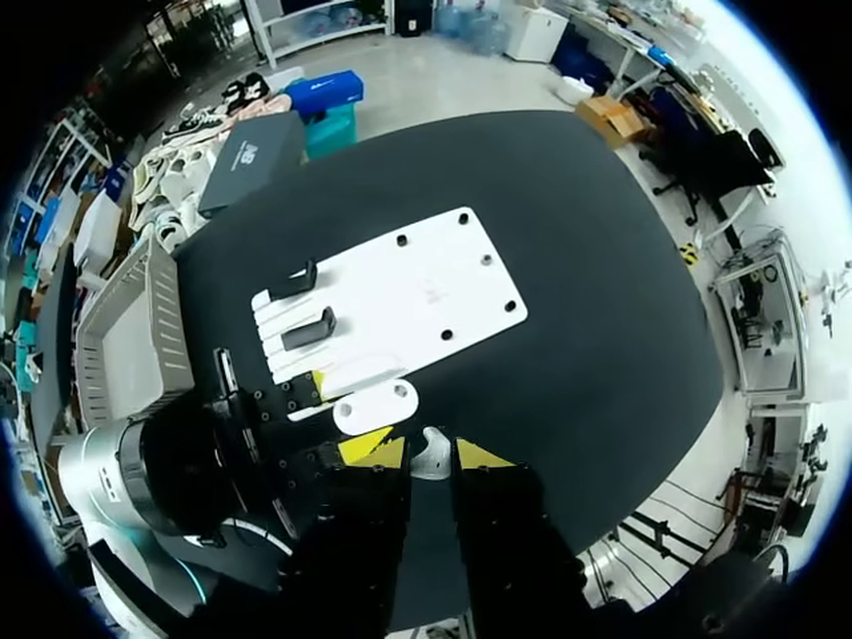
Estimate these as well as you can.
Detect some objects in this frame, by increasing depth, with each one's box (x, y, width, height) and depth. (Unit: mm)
- black plastic bracket: [282, 306, 55, 45], 273 mm
- black plastic bracket: [268, 258, 50, 43], 281 mm
- white board with holes: [252, 208, 275, 190], 306 mm
- blue box: [306, 104, 51, 56], 878 mm

